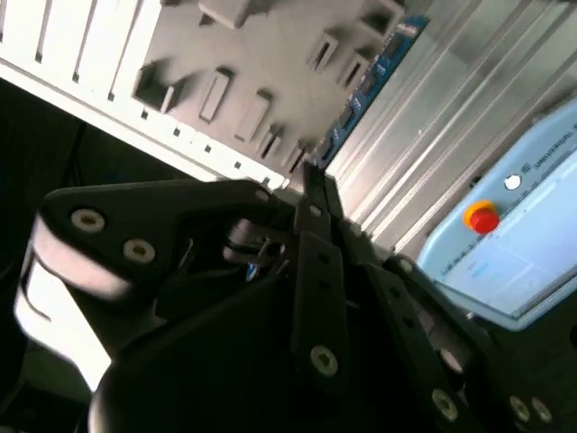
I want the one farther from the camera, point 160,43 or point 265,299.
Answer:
point 160,43
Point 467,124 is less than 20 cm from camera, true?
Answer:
no
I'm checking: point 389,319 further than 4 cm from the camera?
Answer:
yes
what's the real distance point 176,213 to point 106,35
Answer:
36.5 cm
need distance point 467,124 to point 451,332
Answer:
35.4 cm
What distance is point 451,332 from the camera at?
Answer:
10.6 cm
